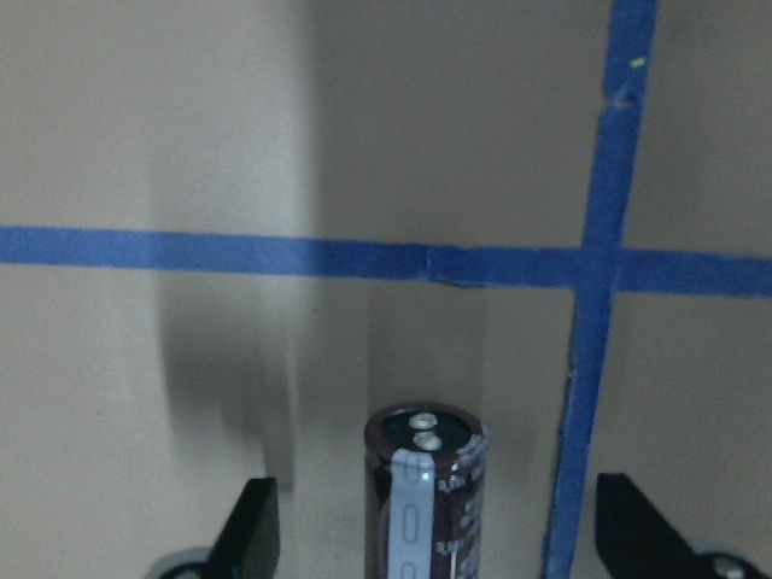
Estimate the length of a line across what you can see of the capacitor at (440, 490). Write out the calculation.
True size ~ 2.7 cm
Opposite edges: (366, 490), (481, 490)
Size in the image = 481 - 366 = 115 px
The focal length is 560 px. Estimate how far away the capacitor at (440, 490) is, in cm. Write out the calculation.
Depth = focal length * true size / size in the image = 560 * 2.7 / 115 = 13.1 cm
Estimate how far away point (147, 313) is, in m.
0.146
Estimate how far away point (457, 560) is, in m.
0.130
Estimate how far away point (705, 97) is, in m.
0.129
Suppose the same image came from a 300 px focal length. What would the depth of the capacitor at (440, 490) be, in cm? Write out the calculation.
Depth = focal length * true size / size in the image = 300 * 2.7 / 115 = 7.0 cm
